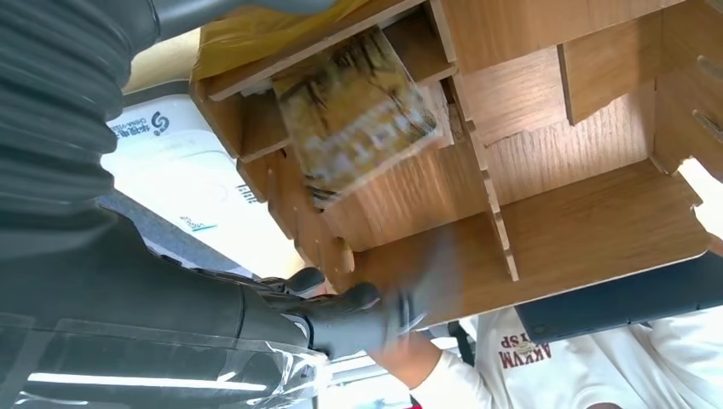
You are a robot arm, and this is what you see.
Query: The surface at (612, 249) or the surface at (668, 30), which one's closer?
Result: the surface at (668, 30)
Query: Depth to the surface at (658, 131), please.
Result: 8.1 inches
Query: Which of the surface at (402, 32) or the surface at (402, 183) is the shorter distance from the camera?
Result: the surface at (402, 32)
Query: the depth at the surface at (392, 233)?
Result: 10.3 inches
